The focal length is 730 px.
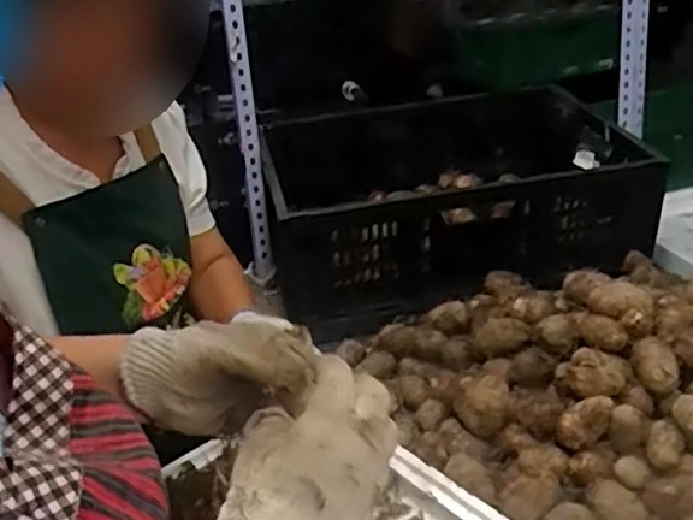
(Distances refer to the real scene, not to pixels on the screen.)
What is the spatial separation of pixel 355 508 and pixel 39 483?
0.606 feet

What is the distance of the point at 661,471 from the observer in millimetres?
728

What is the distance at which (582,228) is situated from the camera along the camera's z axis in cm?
119.8

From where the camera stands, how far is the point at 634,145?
4.121 ft

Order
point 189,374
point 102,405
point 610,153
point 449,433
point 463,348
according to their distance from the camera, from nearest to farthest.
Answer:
point 102,405 → point 189,374 → point 449,433 → point 463,348 → point 610,153

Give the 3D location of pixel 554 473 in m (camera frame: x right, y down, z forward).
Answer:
(0.216, 0.222, 0.756)

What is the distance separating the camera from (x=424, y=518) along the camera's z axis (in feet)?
2.36

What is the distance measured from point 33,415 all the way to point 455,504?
43.0cm

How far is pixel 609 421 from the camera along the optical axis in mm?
758

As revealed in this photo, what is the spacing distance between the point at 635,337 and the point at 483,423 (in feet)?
0.65

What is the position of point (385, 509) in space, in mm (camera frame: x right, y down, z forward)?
(40, 254, 740)

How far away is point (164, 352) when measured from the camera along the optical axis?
1.754ft

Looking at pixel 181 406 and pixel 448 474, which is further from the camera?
pixel 448 474

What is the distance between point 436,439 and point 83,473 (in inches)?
23.05

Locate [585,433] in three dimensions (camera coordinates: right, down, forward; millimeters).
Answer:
(248, 181, 755)

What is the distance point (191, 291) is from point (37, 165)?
295 millimetres

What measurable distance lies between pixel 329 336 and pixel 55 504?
863 mm

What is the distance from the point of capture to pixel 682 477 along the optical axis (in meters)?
0.72

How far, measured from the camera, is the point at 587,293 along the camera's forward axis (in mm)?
881

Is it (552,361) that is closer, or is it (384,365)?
(552,361)

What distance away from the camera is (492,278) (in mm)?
1172

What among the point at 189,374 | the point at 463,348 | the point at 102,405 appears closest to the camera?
the point at 102,405
